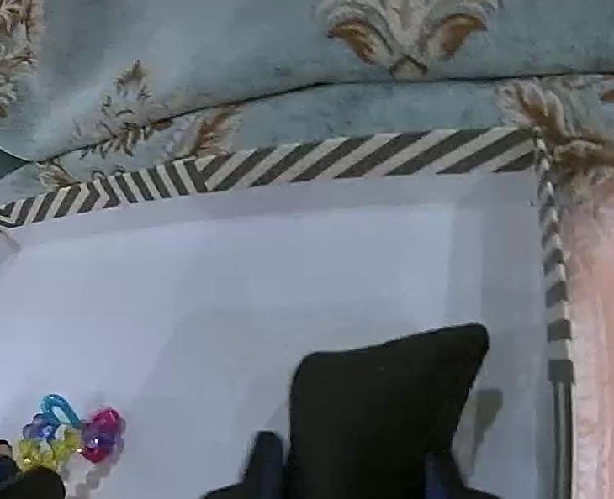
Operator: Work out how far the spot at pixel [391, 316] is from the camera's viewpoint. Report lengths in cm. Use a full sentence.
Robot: The spot at pixel [391, 316] is at a depth of 17.6 centimeters.
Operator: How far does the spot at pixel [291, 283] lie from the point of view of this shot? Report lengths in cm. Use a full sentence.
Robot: The spot at pixel [291, 283] lies at roughly 20.2 centimeters from the camera.
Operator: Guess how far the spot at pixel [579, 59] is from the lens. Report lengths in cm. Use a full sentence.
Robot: The spot at pixel [579, 59] sits 20.2 centimeters from the camera.
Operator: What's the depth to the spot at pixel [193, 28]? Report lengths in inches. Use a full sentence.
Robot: Measured from the camera, the spot at pixel [193, 28] is 10.3 inches away.
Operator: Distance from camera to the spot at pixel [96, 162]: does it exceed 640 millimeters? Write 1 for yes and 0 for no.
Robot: 0
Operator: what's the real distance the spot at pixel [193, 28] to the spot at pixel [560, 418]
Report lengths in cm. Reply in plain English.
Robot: Straight-line distance, the spot at pixel [193, 28] to the spot at pixel [560, 418]: 25.6 centimeters.
